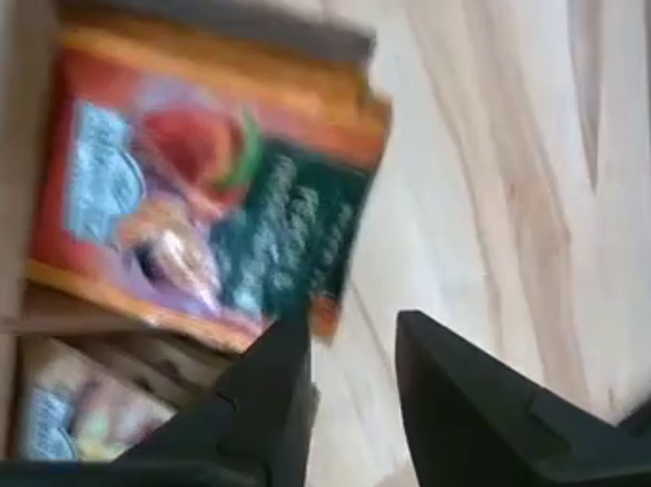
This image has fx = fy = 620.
State whether the red-orange sachet at (191, 197) appears left or right of the gripper. Left.
the depth at the red-orange sachet at (191, 197)? ~5.4 inches.
